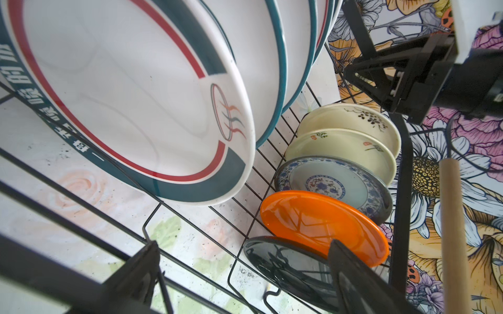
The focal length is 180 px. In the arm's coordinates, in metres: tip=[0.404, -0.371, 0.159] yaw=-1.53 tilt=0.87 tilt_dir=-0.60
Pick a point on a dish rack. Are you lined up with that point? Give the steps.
Dish rack: pixel (74, 297)
Going straight down, the gripper lands at: (172, 218)
Error right in the image ≈ -0.066 m
Error up in the image ≈ 0.002 m
Image right, in the arm's axes = (cos(yaw), sin(yaw)) = (cos(-1.53), sin(-1.53)) = (0.041, -0.999)
Image up, in the arm's axes = (-sin(yaw), cos(yaw)) = (0.999, 0.041)
Move = error right * image right + error up * image up = -0.066 * (0.041, -0.999) + 0.002 * (0.999, 0.041) = (-0.001, 0.066) m
Target = tip + move = (0.404, -0.371) + (-0.001, 0.066) = (0.403, -0.305) m
Distance to move = sqrt((-0.001)^2 + 0.066^2) = 0.066 m
Lined up (within 0.02 m)? 0.066 >= 0.02, so no
